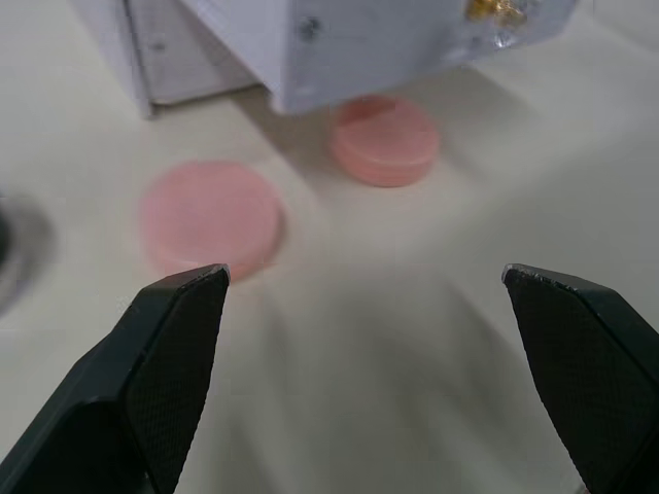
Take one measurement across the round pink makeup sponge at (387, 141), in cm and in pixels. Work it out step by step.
Physical span ≈ 5.5 cm
Endpoints: (333, 134), (438, 149)
Apparent span = √((438 − 333)² + (149 − 134)²) = 106 px
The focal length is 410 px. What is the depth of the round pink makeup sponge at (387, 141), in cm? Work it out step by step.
Distance from the camera = focal length × physical span / apparent span = 410 × 5.5 / 106 = 21.3 cm
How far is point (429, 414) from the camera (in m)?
0.132
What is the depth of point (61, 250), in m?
0.157
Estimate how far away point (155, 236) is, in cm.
15.5
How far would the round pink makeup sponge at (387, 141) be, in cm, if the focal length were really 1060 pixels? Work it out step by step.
Distance from the camera = focal length × physical span / apparent span = 1060 × 5.5 / 106 = 55.0 cm
